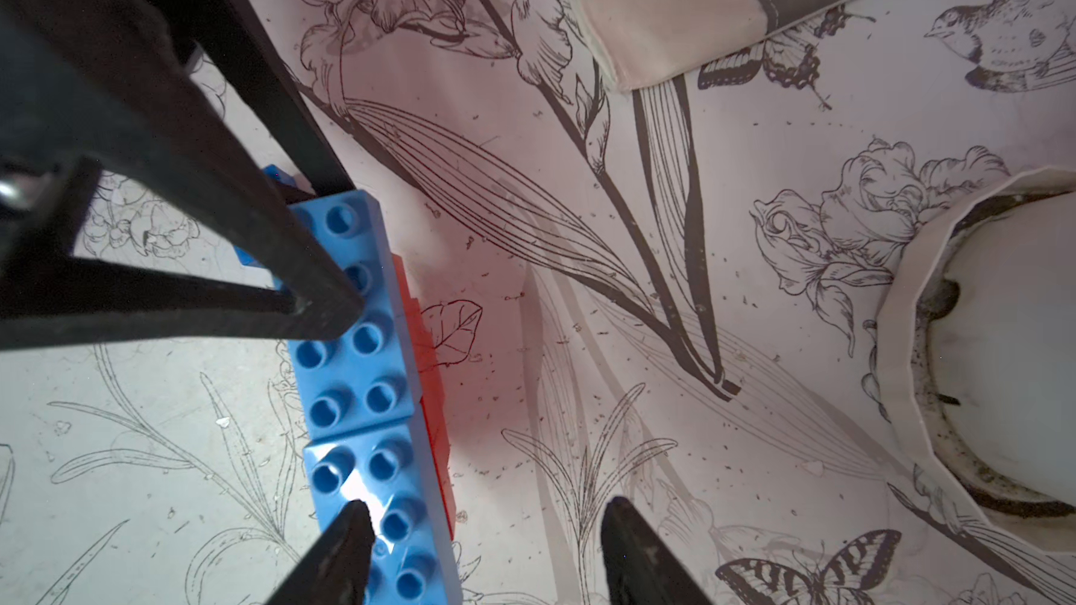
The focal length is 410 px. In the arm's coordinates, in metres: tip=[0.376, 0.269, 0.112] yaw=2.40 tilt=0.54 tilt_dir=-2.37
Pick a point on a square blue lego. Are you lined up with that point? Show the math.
Square blue lego: at (374, 466)
Spot straight below the gripper: (483, 420)
Gap right in the image ≈ -0.032 m
Gap up in the image ≈ 0.006 m (measured parallel to the ground, though from here the point appears below the landing spot)
Image right, in the arm's axes = (cos(yaw), sin(yaw)) = (cos(2.40), sin(2.40)) = (-0.737, 0.675)
Image up, in the arm's axes = (-sin(yaw), cos(yaw)) = (-0.675, -0.737)
Move = gap right · image right + gap up · image up = -0.032 · (-0.737, 0.675) + 0.006 · (-0.675, -0.737) = (0.020, -0.026) m
Goal = tip + move = (0.376, 0.269) + (0.020, -0.026) = (0.396, 0.243) m
Distance to move = √(0.020² + (-0.026)²) = 0.033 m
Lined up (within 0.02 m)? 0.033 ≥ 0.02, so no
